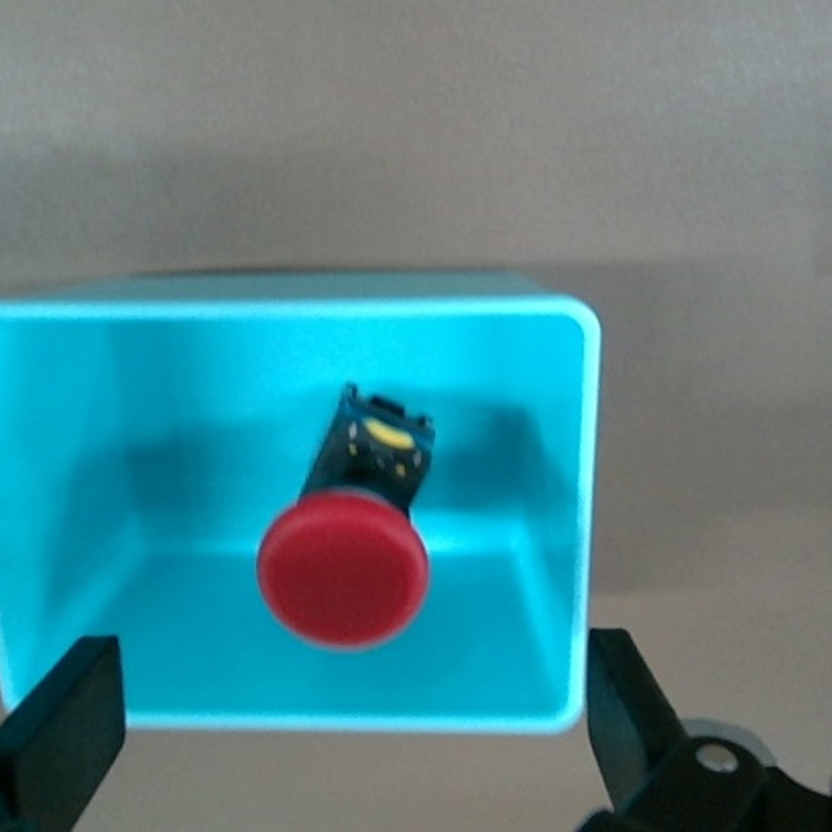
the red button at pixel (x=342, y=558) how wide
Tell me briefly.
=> About 0.037 metres.
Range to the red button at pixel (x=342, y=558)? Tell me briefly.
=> Somewhere near 0.171 metres.
